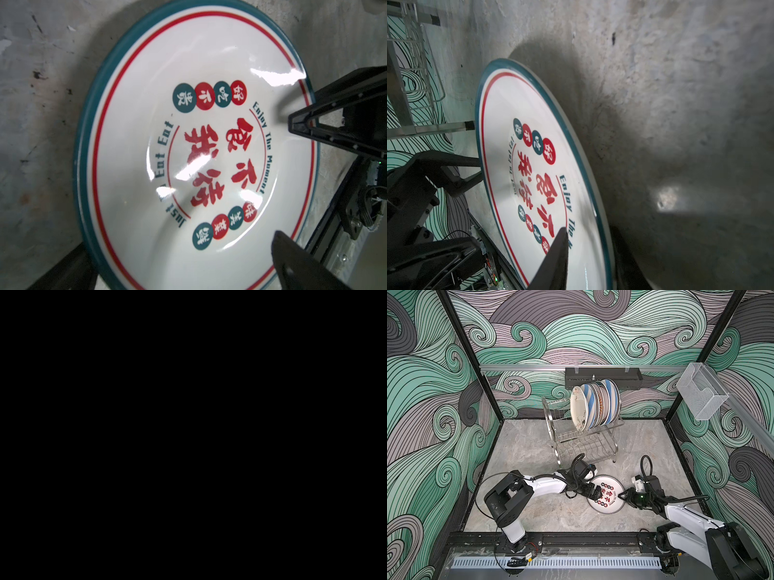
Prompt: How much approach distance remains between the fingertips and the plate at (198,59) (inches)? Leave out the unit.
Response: 2.6

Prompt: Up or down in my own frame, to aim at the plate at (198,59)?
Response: up

